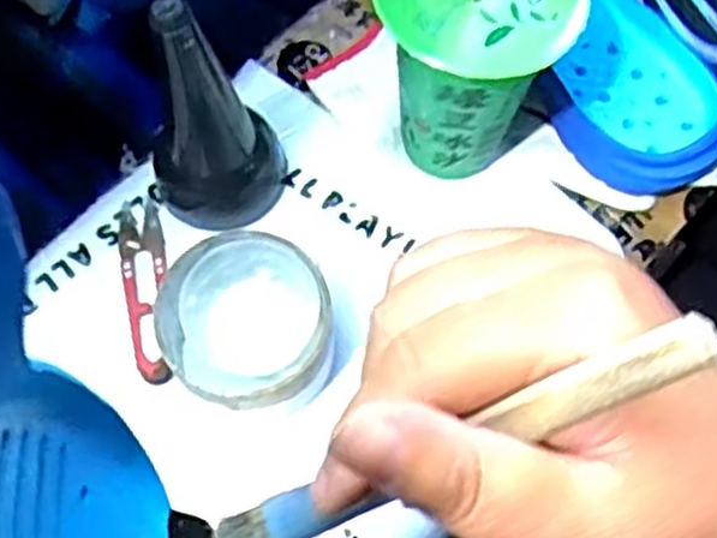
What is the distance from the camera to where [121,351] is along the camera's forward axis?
1.542 feet

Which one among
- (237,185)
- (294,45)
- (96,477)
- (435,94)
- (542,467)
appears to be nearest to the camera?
(542,467)

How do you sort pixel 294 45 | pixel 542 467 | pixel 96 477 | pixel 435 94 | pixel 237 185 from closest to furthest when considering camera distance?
pixel 542 467
pixel 96 477
pixel 435 94
pixel 237 185
pixel 294 45

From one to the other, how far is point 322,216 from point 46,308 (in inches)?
6.01

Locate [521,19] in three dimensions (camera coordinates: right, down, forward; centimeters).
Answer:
(7.2, -10.9, 40.0)

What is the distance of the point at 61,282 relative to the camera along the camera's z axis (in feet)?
1.59

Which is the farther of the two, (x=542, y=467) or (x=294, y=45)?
(x=294, y=45)

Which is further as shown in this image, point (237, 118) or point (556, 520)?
point (237, 118)

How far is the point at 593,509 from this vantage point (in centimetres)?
19.1

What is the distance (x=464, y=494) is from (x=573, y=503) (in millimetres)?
25

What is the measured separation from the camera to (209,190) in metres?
0.49

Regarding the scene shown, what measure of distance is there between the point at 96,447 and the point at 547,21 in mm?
271

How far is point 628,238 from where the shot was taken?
0.50m

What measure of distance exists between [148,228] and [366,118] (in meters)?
0.14

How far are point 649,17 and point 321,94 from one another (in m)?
0.19

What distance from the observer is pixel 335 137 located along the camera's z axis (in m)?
0.53

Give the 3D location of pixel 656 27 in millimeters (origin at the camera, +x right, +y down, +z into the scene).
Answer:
(169, -137, 514)

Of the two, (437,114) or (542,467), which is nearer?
(542,467)

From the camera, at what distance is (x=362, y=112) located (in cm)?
52.6

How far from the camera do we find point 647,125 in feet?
1.65

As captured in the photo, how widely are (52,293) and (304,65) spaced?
0.20 metres

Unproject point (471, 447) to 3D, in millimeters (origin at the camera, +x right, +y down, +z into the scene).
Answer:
(23, 36, 184)

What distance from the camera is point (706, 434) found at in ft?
0.65
